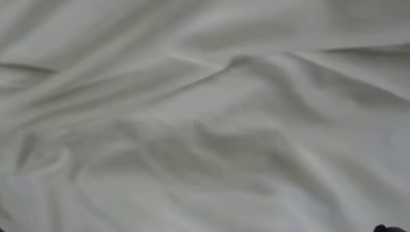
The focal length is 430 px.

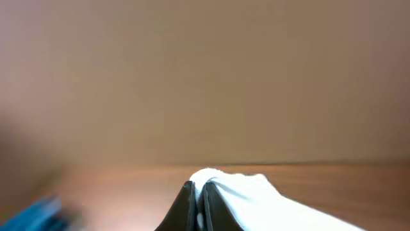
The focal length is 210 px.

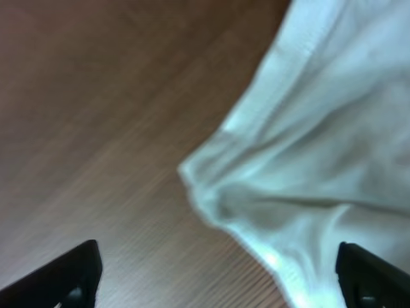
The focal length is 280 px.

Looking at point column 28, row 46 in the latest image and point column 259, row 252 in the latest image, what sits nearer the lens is point column 259, row 252 in the latest image.
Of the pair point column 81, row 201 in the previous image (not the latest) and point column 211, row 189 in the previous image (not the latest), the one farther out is point column 81, row 201 in the previous image (not the latest).
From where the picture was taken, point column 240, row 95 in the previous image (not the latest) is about 44.1 cm away.
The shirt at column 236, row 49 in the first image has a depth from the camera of 21.3 cm.
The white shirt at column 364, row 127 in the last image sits 12.4 cm from the camera.
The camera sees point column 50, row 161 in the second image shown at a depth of 90.8 cm.
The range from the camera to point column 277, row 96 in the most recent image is 13.2 cm.
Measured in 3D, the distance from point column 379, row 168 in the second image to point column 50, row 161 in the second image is 116.6 cm.
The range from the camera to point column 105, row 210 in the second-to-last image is 66.2 cm.
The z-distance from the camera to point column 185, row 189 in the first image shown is 25.0 cm.
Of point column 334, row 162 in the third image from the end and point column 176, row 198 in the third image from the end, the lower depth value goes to point column 334, row 162 in the third image from the end.
